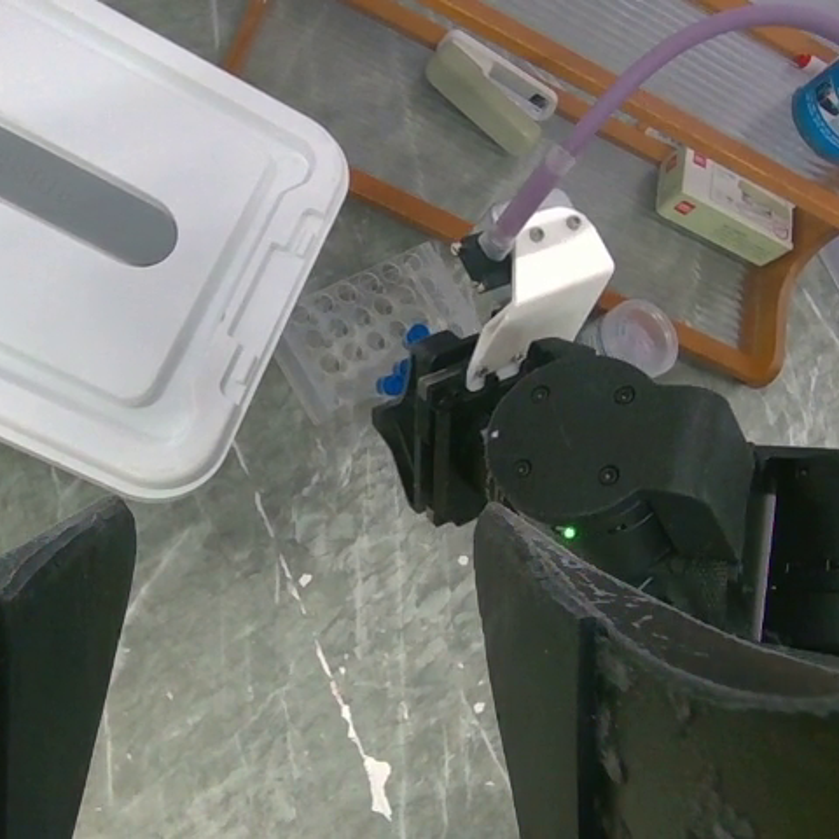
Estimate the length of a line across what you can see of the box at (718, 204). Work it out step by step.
Physical size: about 12.1 cm
Edges: (659, 173), (790, 242)
Apparent size = sqrt((790 - 659)^2 + (242 - 173)^2) = 148 px
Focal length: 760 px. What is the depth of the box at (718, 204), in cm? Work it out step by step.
Depth = focal length * physical size / apparent size = 760 * 12.1 / 148 = 62.1 cm
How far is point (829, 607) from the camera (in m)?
0.223
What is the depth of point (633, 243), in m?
0.636
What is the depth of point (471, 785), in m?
0.473
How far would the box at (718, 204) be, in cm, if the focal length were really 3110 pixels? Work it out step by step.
Depth = focal length * physical size / apparent size = 3110 * 12.1 / 148 = 254.3 cm
